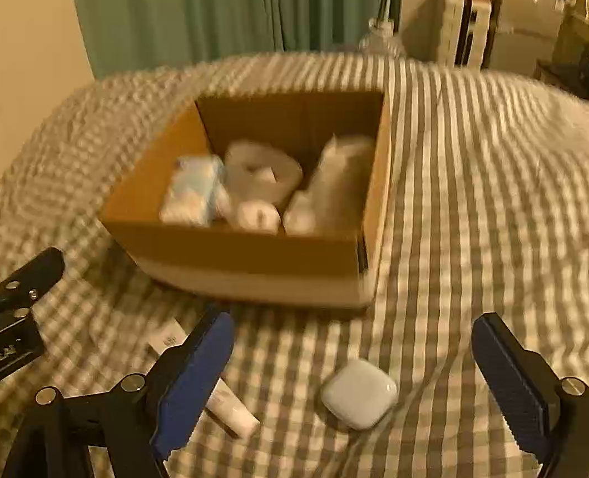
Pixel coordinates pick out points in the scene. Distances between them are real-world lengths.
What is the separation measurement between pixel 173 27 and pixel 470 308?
1.45 meters

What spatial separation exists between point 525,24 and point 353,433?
81.05 inches

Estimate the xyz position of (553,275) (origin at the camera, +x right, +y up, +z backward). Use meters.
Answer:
(0.204, -0.033, -0.216)

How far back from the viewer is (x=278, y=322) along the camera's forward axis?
28.6cm

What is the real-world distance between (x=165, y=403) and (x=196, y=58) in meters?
1.64

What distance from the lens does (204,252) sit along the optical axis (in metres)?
0.24

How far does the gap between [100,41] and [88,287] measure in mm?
905

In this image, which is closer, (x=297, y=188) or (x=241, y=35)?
(x=297, y=188)

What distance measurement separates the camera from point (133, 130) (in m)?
0.46

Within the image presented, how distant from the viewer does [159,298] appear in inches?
12.68

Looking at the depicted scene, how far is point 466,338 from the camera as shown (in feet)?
0.77

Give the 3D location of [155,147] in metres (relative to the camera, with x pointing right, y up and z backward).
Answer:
(-0.140, 0.087, -0.312)

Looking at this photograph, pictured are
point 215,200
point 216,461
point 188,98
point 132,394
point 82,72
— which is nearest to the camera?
point 132,394

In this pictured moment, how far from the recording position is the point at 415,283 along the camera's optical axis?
279mm

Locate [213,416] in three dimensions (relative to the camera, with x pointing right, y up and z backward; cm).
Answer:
(-6.8, -13.8, -23.9)

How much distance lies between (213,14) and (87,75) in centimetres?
92.9

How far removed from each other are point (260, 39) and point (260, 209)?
2129 mm

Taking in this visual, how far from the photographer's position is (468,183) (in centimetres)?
32.5

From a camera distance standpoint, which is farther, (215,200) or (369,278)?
(215,200)

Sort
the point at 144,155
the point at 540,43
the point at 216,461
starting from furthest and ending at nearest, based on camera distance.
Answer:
the point at 540,43 > the point at 144,155 > the point at 216,461

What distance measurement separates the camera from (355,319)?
10.94 inches

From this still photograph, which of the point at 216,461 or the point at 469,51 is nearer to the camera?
the point at 216,461

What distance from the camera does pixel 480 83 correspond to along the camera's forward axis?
17.41 inches
